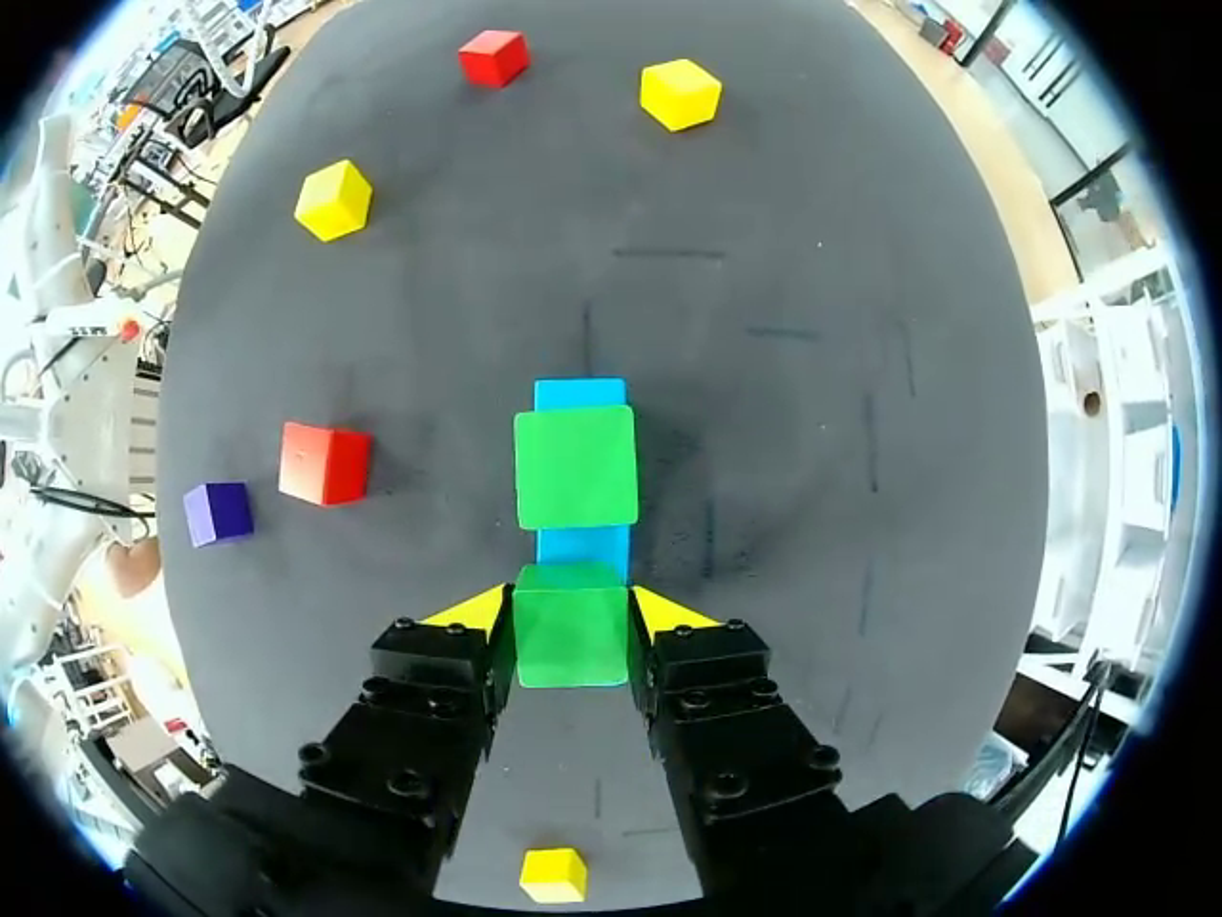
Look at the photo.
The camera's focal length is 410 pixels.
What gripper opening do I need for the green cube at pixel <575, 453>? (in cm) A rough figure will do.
3
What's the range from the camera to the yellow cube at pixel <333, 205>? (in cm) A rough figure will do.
15
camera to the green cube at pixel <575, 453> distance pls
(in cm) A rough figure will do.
10
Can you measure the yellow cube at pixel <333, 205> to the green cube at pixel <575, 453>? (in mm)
179
